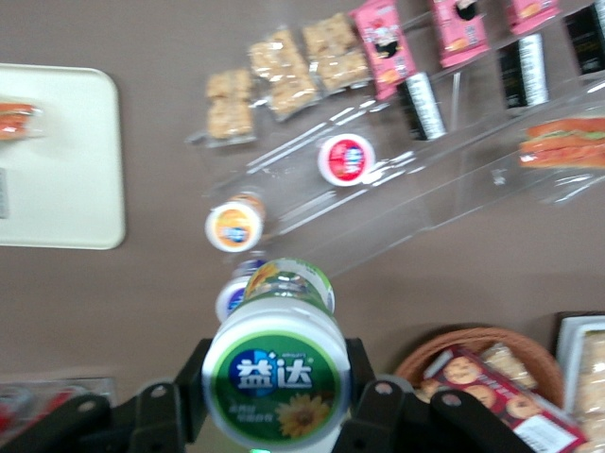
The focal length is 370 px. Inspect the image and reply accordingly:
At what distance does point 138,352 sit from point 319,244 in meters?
0.357

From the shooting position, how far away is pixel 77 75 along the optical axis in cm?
52.0

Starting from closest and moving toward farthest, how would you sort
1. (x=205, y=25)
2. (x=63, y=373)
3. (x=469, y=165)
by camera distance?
(x=205, y=25) → (x=469, y=165) → (x=63, y=373)

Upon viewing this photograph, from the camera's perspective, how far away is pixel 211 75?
52.5cm

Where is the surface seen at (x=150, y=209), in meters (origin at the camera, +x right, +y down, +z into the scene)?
(-0.242, -0.027, 0.563)

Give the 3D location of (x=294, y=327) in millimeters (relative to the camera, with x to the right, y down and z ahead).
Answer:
(-4, 34, 125)

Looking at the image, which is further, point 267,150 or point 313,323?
point 267,150

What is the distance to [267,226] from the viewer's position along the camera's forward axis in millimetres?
567

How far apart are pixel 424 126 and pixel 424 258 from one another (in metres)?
0.249

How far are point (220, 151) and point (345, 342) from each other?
459mm

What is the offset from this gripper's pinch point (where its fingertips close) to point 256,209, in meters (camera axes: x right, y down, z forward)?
(-0.051, -0.075, 0.289)

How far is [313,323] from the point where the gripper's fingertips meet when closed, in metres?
0.036

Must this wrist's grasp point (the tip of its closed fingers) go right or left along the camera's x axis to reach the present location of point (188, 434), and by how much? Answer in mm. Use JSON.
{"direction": "left", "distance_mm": 27}

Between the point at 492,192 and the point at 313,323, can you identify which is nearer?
the point at 313,323

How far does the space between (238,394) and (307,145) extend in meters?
0.451

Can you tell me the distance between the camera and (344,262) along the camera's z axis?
58.3 centimetres

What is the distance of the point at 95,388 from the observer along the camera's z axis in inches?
24.28

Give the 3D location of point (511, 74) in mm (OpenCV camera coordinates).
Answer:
(235, -176, 414)

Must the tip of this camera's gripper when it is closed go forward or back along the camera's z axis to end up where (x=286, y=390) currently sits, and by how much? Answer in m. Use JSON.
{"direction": "back", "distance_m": 0.027}

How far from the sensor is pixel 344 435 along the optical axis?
7.9 cm

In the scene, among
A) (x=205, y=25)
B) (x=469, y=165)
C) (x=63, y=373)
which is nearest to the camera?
(x=205, y=25)

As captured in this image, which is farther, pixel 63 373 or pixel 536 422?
pixel 63 373

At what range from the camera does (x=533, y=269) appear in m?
0.593

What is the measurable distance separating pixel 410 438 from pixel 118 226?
57.0 centimetres

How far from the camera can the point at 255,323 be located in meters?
0.125

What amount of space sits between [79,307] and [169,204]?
0.235 meters

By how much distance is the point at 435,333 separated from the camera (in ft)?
2.015
